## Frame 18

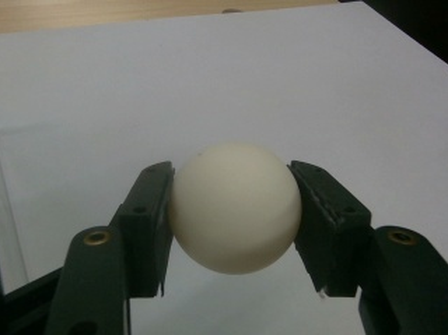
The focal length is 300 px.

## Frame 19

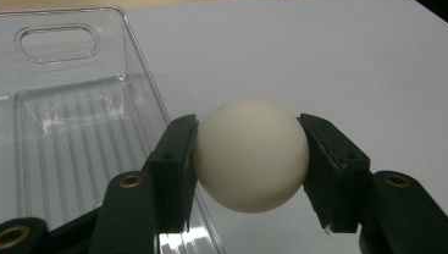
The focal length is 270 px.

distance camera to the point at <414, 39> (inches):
16.5
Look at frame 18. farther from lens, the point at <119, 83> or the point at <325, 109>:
point at <325, 109>
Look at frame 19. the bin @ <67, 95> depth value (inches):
9.1
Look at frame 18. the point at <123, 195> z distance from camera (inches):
8.0
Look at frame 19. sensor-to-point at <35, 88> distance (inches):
9.0
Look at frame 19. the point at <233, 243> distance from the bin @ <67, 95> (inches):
7.4
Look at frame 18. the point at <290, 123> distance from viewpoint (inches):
11.7
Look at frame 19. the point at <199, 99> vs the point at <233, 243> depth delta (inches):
2.8
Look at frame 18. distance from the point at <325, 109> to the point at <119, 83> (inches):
8.2
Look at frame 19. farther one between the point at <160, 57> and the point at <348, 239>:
point at <160, 57>
